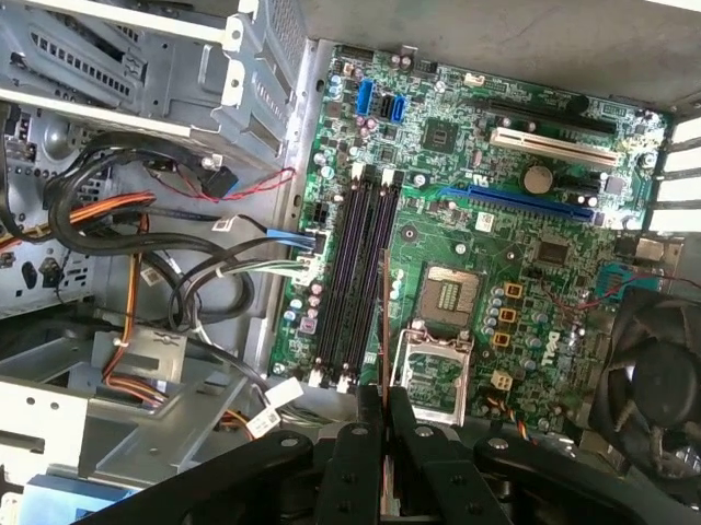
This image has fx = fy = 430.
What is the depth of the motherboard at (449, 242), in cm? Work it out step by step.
True size ~ 24.5 cm
Opposite edges: (302, 213), (658, 285)
Apparent size = sqrt((658 - 302)**2 + (285 - 213)**2) = 363 px
Distance = focal length * true size / apparent size = 430 * 24.5 / 363 = 29.0 cm
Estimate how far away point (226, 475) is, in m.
0.091
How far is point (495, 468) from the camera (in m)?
0.102
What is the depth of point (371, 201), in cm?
30.4
